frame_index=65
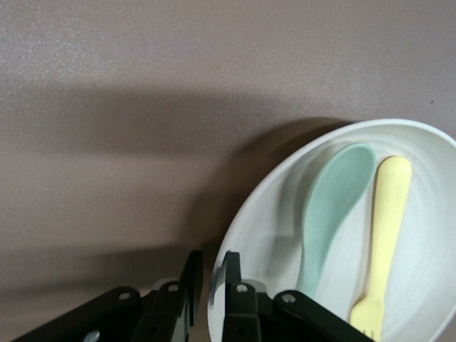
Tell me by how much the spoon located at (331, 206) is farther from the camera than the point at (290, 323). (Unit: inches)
2.5 inches
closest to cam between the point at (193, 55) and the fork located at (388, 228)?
the point at (193, 55)
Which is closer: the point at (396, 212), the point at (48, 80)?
the point at (48, 80)
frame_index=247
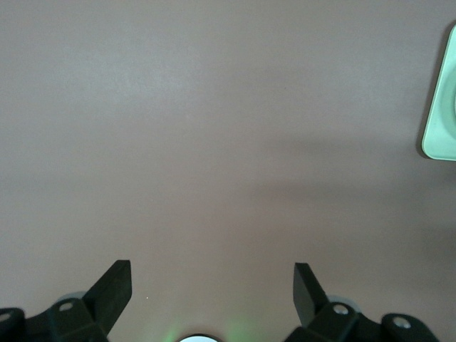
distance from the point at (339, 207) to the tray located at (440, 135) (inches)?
9.7 inches
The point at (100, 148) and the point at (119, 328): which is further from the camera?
the point at (119, 328)
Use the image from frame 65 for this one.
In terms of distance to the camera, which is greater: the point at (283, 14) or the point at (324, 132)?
the point at (324, 132)
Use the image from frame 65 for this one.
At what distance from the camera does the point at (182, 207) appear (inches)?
6.0 inches
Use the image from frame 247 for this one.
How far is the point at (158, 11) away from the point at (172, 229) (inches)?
17.2 inches
